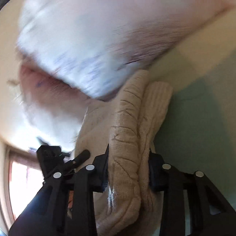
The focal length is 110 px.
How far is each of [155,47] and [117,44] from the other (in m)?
0.061

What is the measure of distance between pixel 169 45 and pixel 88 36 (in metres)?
0.129

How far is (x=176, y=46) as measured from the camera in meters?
0.132

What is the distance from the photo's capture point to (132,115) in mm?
102

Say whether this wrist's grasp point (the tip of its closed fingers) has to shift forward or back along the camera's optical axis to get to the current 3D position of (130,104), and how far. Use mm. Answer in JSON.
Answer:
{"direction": "back", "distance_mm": 23}

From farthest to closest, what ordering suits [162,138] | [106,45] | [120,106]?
[106,45]
[162,138]
[120,106]

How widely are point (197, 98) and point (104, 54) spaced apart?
15.7 cm

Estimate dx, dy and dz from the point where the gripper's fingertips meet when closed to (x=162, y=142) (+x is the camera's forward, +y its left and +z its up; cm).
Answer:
(0.0, -4.2, 0.6)

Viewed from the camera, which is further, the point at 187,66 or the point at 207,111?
the point at 187,66

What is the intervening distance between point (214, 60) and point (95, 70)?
201mm

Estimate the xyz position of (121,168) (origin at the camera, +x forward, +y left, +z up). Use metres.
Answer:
(0.076, -0.002, -0.037)

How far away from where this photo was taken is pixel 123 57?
0.565 feet

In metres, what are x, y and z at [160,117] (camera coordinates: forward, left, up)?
(0.111, -0.044, 0.000)

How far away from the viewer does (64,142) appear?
499mm

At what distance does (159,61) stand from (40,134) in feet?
1.818

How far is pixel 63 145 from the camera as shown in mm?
541

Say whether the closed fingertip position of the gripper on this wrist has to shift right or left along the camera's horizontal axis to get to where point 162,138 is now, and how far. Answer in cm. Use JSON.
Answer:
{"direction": "right", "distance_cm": 4.2}

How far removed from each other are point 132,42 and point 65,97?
0.831ft

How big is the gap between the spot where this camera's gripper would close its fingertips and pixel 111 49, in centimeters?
15.2

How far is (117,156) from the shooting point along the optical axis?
3.23 inches

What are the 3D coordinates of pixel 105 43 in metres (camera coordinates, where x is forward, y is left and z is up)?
(0.146, 0.022, 0.116)

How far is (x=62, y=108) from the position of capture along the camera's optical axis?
1.058 ft

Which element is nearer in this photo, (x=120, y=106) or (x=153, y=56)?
(x=120, y=106)

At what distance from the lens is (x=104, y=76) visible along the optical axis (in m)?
0.217

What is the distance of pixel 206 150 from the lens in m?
0.078

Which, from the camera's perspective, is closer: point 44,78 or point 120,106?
point 120,106

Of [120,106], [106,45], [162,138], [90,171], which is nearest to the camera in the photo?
[90,171]
